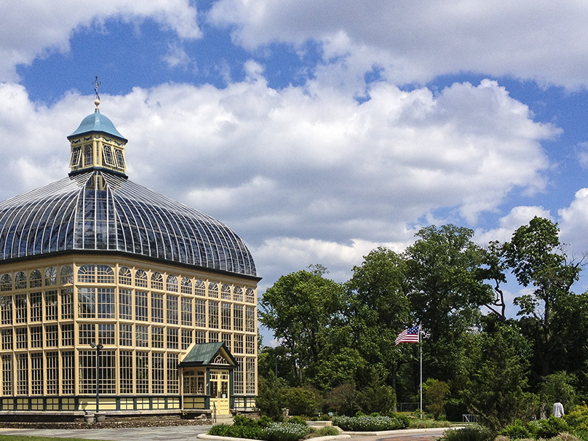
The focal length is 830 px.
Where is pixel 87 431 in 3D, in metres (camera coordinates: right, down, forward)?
(-10.47, 10.74, 41.86)

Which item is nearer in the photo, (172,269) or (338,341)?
(172,269)

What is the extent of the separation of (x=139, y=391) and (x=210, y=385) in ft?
16.9

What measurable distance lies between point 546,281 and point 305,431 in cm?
3341

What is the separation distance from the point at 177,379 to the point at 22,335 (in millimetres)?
10119

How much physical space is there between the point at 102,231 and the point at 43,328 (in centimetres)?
687

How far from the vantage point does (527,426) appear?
80.8 ft

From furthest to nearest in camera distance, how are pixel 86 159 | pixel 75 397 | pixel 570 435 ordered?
pixel 86 159, pixel 75 397, pixel 570 435

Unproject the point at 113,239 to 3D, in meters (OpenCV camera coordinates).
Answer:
(-11.01, 1.13, 50.29)

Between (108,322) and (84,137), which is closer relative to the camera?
(108,322)

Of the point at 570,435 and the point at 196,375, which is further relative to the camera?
the point at 196,375

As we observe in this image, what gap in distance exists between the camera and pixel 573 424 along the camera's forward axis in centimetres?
2802

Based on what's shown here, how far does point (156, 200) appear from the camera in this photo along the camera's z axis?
5818cm

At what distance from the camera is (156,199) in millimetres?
58488

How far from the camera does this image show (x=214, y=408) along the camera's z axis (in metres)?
52.6

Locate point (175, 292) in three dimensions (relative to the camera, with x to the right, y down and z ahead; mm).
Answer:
(-7743, 4666, 53924)

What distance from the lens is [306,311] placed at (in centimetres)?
7051

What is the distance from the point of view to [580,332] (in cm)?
5946

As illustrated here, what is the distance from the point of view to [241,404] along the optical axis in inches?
2267

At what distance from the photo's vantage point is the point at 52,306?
49695 millimetres

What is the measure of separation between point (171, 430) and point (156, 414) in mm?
8715

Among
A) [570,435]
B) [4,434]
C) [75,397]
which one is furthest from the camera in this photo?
[75,397]

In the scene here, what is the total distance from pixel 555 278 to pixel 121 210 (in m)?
30.8
